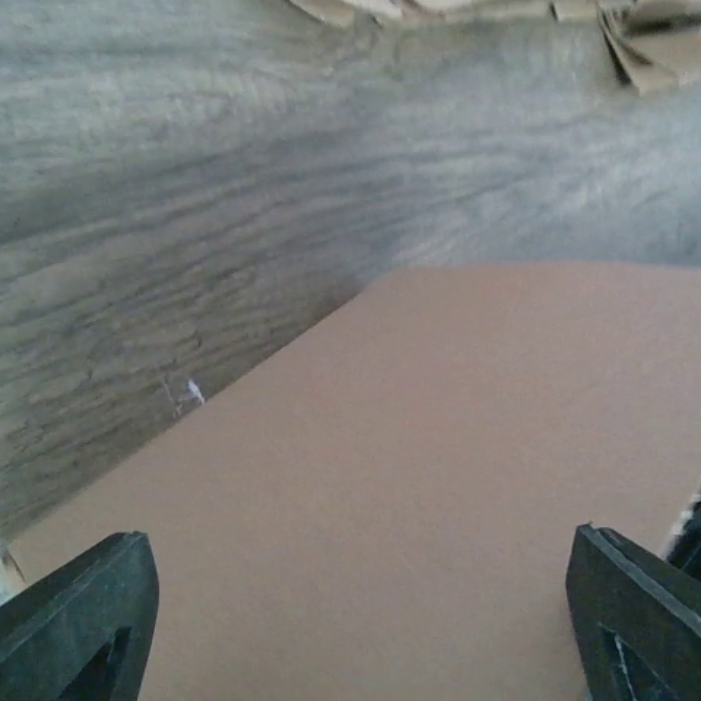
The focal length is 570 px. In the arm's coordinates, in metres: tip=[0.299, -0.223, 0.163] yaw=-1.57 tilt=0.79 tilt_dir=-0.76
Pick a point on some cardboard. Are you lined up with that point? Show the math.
Cardboard: at (361, 517)
Spot straight below the gripper: (176, 496)
Gap right in the image ≈ 0.027 m
Gap up in the image ≈ -0.001 m
Image right, in the arm's axes = (cos(yaw), sin(yaw)) = (cos(-1.57), sin(-1.57)) = (0.001, -1.000)
Image up, in the arm's axes = (-sin(yaw), cos(yaw)) = (1.000, 0.001)
Move = gap right · image right + gap up · image up = 0.027 · (0.001, -1.000) + (-0.001) · (1.000, 0.001) = (-0.001, -0.027) m
Goal = tip + move = (0.299, -0.223) + (-0.001, -0.027) = (0.298, -0.250) m
Distance to move = √((-0.001)² + (-0.027)²) = 0.027 m
Lined up (within 0.02 m)? 0.027 ≥ 0.02, so no
